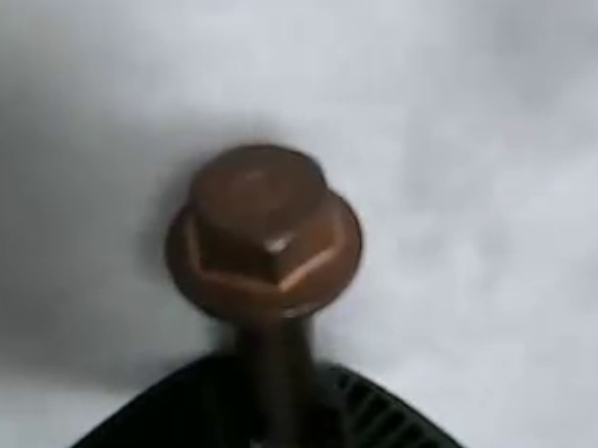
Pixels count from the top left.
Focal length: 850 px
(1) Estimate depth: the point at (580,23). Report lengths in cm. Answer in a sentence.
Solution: The camera is separated from the point at (580,23) by 10 cm.
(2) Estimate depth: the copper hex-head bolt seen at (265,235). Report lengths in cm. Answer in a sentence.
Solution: The camera is separated from the copper hex-head bolt seen at (265,235) by 10 cm.
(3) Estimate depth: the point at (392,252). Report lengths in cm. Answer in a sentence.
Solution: The camera is separated from the point at (392,252) by 12 cm.
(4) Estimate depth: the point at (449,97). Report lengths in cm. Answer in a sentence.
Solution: The camera is separated from the point at (449,97) by 11 cm.
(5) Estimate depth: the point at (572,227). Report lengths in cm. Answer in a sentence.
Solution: The camera is separated from the point at (572,227) by 12 cm.
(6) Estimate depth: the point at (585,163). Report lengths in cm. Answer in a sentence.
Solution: The camera is separated from the point at (585,163) by 11 cm.
